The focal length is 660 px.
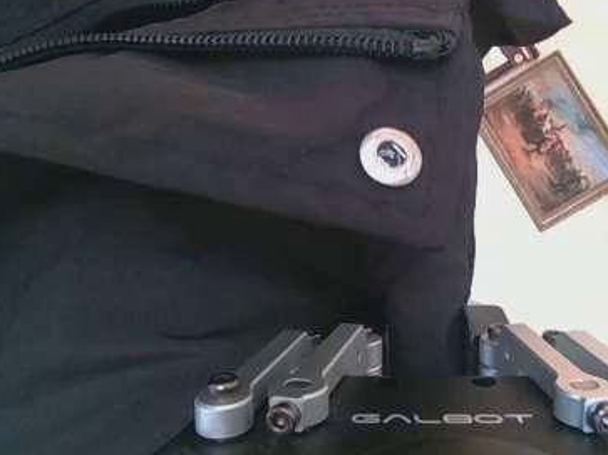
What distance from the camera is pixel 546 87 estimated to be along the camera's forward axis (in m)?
3.463

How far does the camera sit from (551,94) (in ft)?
11.350

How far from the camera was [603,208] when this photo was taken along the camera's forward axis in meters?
3.443

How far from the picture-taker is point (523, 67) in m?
3.485

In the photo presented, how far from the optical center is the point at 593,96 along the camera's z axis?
11.234 ft

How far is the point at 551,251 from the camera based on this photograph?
3.516 metres

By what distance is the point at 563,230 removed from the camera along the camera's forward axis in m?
3.497

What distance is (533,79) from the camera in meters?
3.476

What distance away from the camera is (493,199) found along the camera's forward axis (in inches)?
140.59
